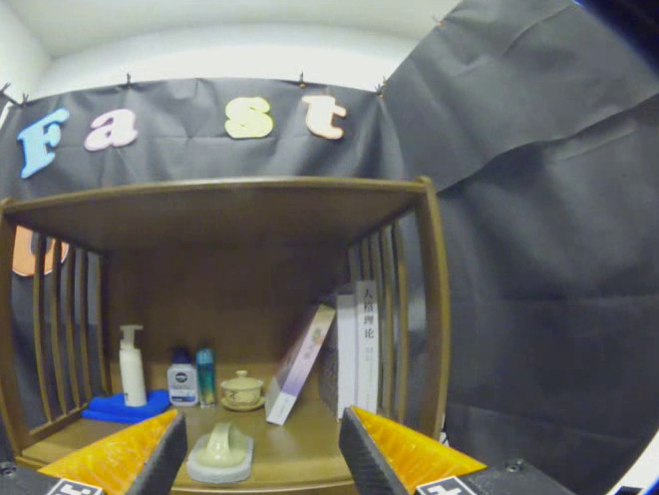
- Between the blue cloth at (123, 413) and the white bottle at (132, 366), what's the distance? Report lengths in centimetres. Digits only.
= 11.8
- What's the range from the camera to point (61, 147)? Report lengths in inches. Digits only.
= 33.9
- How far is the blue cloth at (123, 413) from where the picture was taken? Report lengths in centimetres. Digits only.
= 42.9
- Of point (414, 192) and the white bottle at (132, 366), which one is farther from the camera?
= white bottle at (132, 366)
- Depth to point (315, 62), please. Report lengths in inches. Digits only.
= 52.6
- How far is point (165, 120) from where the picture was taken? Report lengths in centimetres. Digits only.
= 103.0
